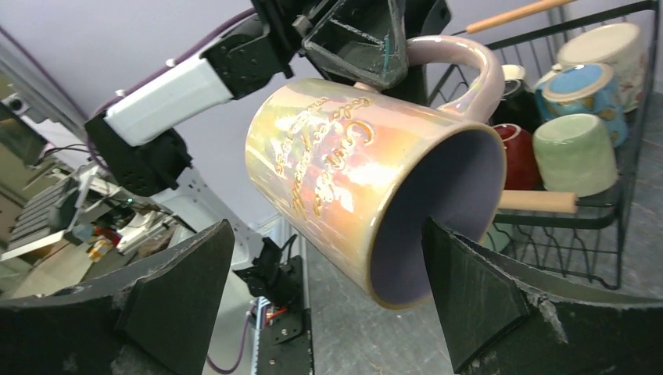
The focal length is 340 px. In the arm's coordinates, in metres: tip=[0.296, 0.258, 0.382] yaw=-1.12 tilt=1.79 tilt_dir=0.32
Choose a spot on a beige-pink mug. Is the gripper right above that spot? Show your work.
Beige-pink mug: pixel (367, 162)
Going straight down, the gripper lands at: (326, 226)
Error right in the picture ≈ 0.031 m
Error up in the picture ≈ -0.004 m
Picture right, in the arm's axes = (cos(yaw), sin(yaw)) = (cos(-1.12), sin(-1.12)) = (0.436, -0.900)
Picture up, in the arm's axes = (-sin(yaw), cos(yaw)) = (0.900, 0.436)
Move = error right * picture right + error up * picture up = 0.031 * (0.436, -0.900) + (-0.004) * (0.900, 0.436) = (0.010, -0.030) m
New position = tip + move = (0.296, 0.258) + (0.010, -0.030) = (0.306, 0.228) m
Distance to move = sqrt(0.010^2 + (-0.030)^2) = 0.032 m
Lined up (within 0.02 m)? 0.032 >= 0.02, so no
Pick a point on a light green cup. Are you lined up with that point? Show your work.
Light green cup: pixel (574, 151)
Going straight down, the gripper lands at: (326, 226)
Error right in the picture ≈ 0.216 m
Error up in the picture ≈ 0.264 m
Picture right, in the arm's axes = (cos(yaw), sin(yaw)) = (cos(-1.12), sin(-1.12)) = (0.436, -0.900)
Picture up, in the arm's axes = (-sin(yaw), cos(yaw)) = (0.900, 0.436)
Move = error right * picture right + error up * picture up = 0.216 * (0.436, -0.900) + 0.264 * (0.900, 0.436) = (0.332, -0.079) m
New position = tip + move = (0.296, 0.258) + (0.332, -0.079) = (0.628, 0.179) m
Distance to move = sqrt(0.332^2 + (-0.079)^2) = 0.341 m
Lined up (within 0.02 m)? 0.341 >= 0.02, so no
